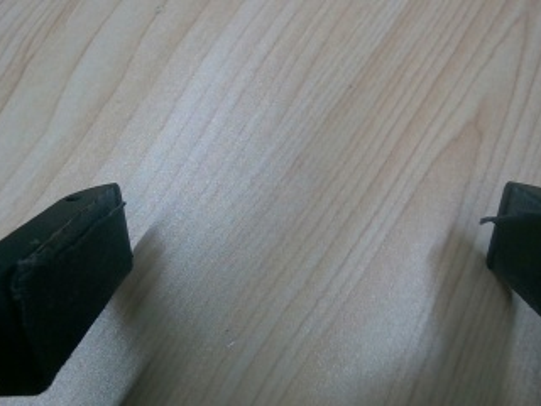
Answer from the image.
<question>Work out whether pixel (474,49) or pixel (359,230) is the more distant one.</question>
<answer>Pixel (474,49)</answer>
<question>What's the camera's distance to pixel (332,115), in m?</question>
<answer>0.112 m</answer>
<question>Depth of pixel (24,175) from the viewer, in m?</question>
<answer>0.108 m</answer>
